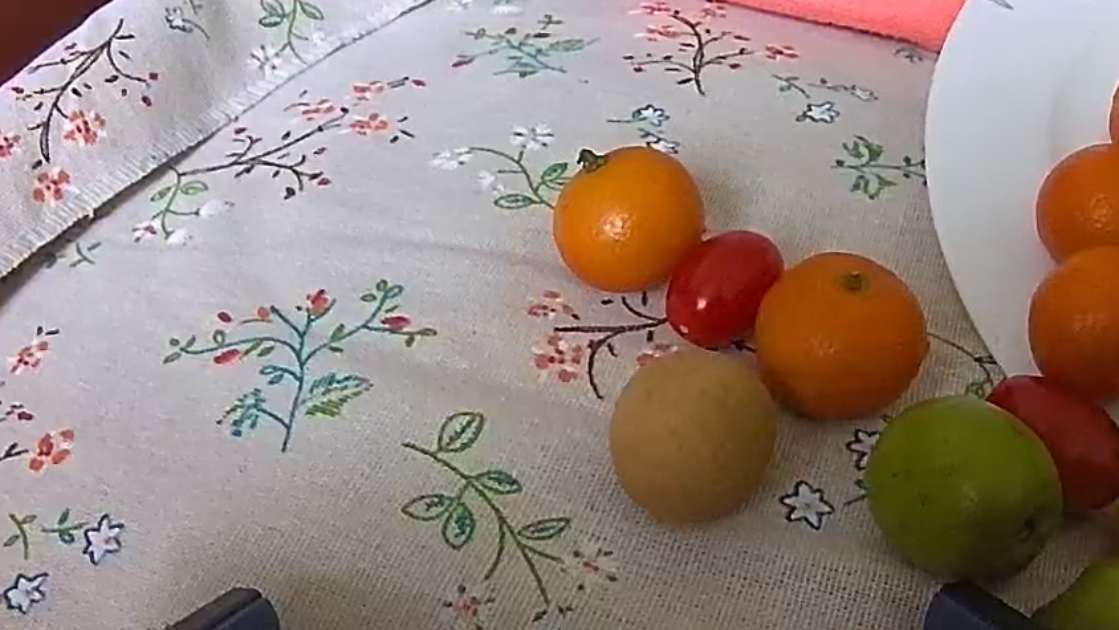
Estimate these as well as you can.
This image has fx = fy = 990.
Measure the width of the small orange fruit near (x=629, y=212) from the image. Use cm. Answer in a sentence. The real width of the small orange fruit near (x=629, y=212) is roughly 3.1 centimeters.
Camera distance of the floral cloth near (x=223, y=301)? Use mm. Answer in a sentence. The camera sees the floral cloth near (x=223, y=301) at a depth of 211 millimeters.
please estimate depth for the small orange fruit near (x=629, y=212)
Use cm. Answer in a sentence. The depth of the small orange fruit near (x=629, y=212) is 19.6 centimeters.
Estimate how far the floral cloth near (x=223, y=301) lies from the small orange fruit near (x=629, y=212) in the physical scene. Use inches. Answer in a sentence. distance from the small orange fruit near (x=629, y=212) to the floral cloth near (x=223, y=301) is roughly 3.7 inches
